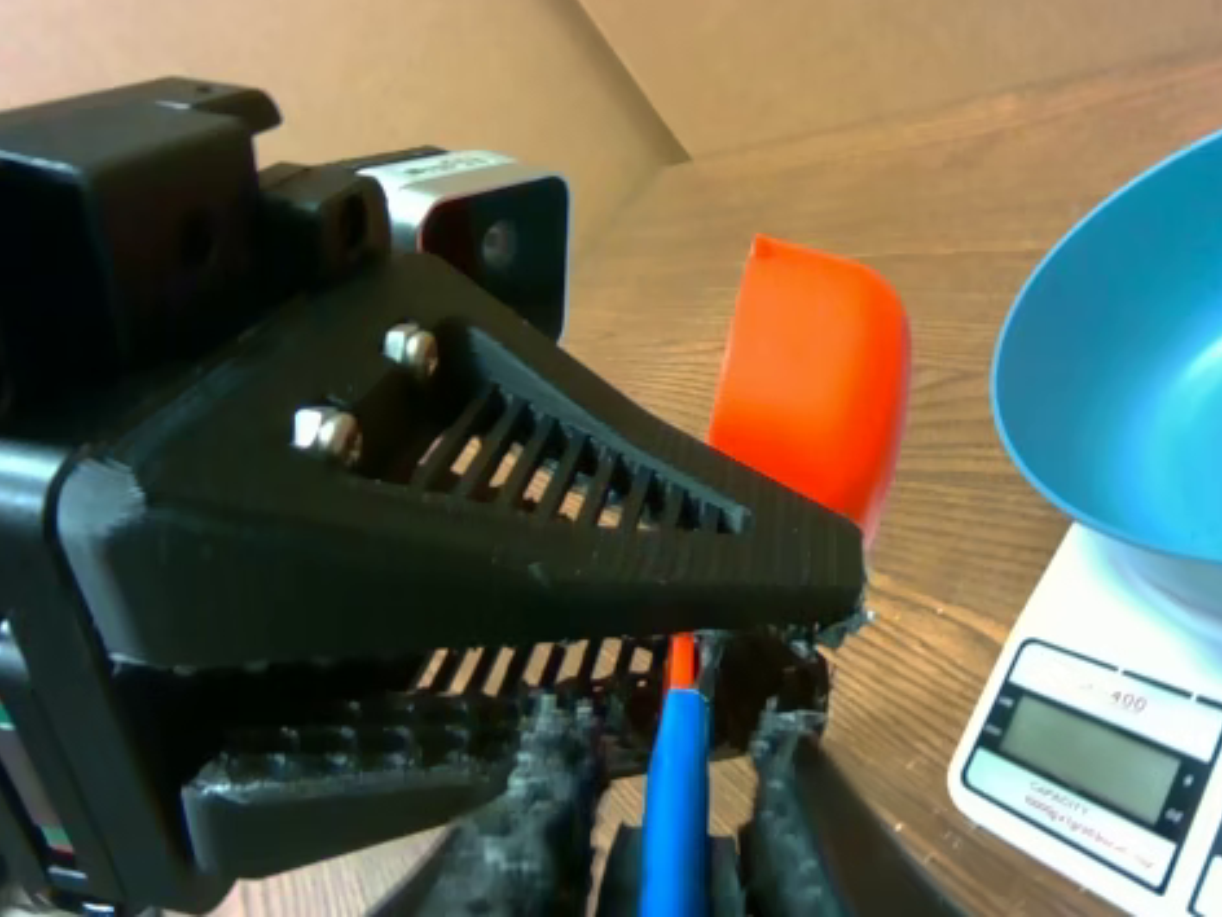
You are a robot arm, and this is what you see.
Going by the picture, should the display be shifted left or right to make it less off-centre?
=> Left
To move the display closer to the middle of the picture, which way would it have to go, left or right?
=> Left
